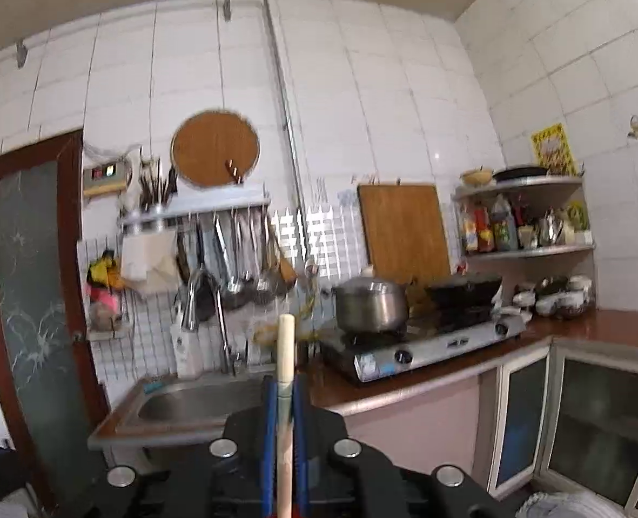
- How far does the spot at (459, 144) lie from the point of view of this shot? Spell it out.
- One hundred seventy centimetres
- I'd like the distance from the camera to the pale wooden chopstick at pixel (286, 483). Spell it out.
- Nine centimetres
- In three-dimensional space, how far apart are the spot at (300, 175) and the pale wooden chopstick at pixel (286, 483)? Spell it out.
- One hundred thirty-six centimetres
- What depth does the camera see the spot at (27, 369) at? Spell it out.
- One hundred one centimetres
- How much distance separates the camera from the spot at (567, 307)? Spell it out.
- One hundred eighteen centimetres
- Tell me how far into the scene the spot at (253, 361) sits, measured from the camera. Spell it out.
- One hundred nineteen centimetres
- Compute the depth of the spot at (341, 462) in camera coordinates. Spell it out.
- Seven centimetres
